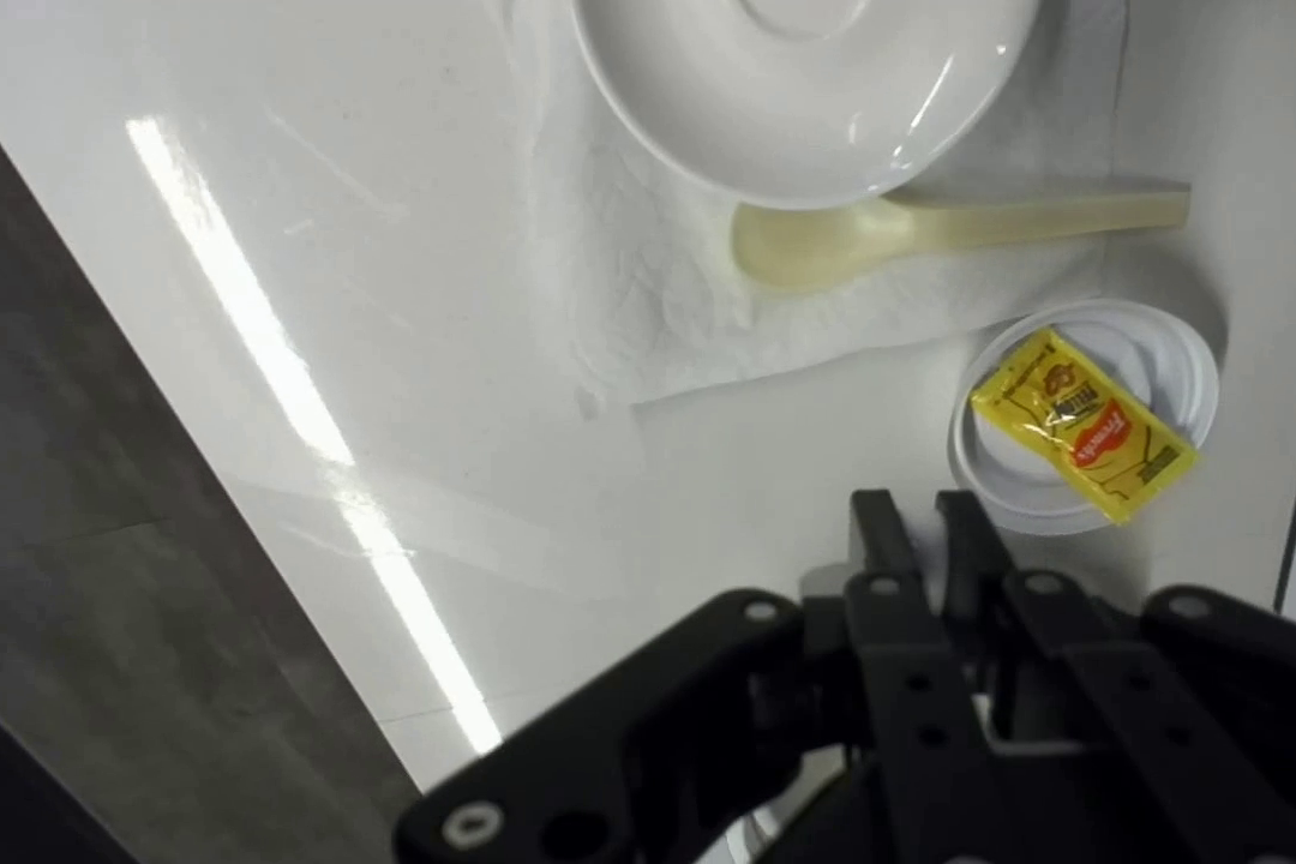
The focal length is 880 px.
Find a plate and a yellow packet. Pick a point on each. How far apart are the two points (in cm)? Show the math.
Plate: pixel (801, 97), depth ≈ 23.8 cm
Yellow packet: pixel (1047, 397), depth ≈ 29.9 cm
Gap across the image ≈ 11.7 cm
Depth gap = 29.9 - 23.8 = 6.1 cm
Distance = √(gap across the image² + depth gap²) = √(11.7² + 6.1²) = 13.2 cm
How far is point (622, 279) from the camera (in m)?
0.26
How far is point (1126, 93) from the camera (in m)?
0.25
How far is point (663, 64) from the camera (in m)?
0.23
